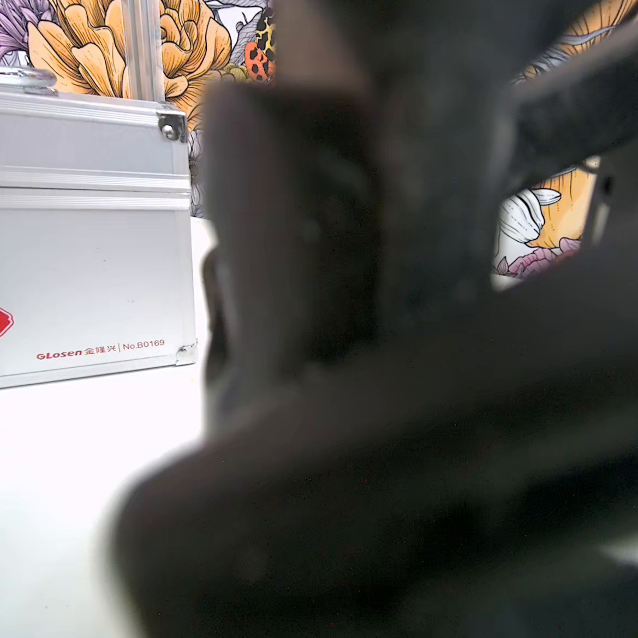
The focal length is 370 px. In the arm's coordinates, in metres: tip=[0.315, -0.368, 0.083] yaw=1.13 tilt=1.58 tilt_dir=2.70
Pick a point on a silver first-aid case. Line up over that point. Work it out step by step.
Silver first-aid case: pixel (39, 239)
Spot straight below the gripper: below the image
Gap right in the image ≈ -0.165 m
Gap up in the image ≈ 0.140 m
Image right, in the arm's axes = (cos(yaw), sin(yaw)) = (cos(1.13), sin(1.13)) = (0.427, 0.904)
Image up, in the arm's axes = (-sin(yaw), cos(yaw)) = (-0.904, 0.427)
Move = gap right × image right + gap up × image up = -0.165 × (0.427, 0.904) + 0.140 × (-0.904, 0.427) = (-0.197, -0.089) m
Target = tip + move = (0.315, -0.368) + (-0.197, -0.089) = (0.118, -0.457) m
Distance to move = √((-0.197)² + (-0.089)²) = 0.216 m
Lined up to begin with (within 0.02 m)? 0.216 ≥ 0.02, so no
